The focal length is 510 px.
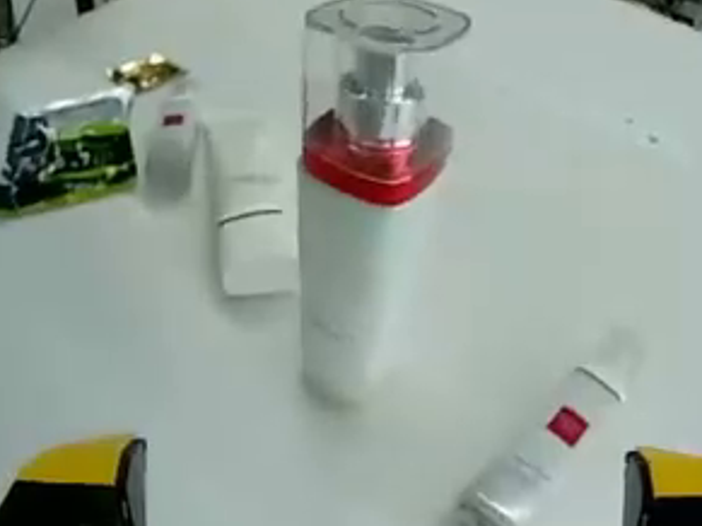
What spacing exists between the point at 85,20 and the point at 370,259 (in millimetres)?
638

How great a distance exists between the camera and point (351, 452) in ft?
0.697

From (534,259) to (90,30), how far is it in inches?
22.84

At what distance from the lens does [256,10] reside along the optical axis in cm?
58.0

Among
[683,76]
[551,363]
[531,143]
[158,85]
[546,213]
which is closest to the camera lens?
[551,363]

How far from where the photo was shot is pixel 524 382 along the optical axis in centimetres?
23.9

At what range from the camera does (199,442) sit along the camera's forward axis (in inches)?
8.26

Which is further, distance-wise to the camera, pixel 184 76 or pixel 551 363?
pixel 184 76

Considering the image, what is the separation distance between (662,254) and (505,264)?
12.3 centimetres

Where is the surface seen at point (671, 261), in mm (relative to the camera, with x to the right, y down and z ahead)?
(220, 4, 302)

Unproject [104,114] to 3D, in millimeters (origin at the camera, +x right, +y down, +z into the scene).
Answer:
(-211, -122, 386)

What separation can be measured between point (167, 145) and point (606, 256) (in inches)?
11.74

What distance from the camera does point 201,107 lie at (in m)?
0.404

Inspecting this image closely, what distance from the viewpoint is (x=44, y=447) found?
0.196 meters

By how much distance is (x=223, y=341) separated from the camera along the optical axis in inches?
9.80

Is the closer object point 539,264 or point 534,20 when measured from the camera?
point 539,264

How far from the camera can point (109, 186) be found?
1.064 feet

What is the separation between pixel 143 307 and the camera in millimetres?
259

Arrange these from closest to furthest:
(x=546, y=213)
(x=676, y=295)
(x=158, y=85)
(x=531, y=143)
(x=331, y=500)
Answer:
1. (x=331, y=500)
2. (x=676, y=295)
3. (x=546, y=213)
4. (x=531, y=143)
5. (x=158, y=85)

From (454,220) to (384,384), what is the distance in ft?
0.422

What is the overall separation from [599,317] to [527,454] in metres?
0.120

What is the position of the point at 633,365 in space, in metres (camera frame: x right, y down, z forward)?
(0.152, 0.059, 0.245)
